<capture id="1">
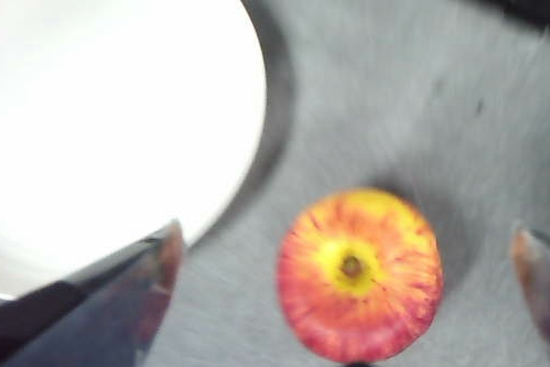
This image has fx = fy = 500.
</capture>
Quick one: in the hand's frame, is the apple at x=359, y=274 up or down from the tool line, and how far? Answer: Down by 1.8 inches.
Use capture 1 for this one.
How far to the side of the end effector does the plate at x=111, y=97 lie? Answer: Left by 5.2 inches.
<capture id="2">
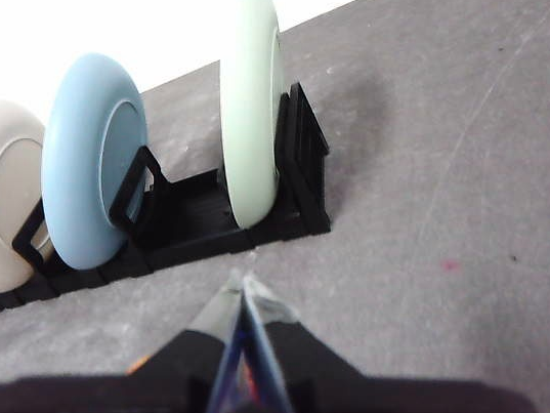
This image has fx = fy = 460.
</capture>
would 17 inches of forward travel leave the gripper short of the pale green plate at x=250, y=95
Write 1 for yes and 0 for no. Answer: 0
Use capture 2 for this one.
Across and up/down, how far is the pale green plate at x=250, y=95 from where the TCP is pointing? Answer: Right by 0.2 inches, up by 1.1 inches.
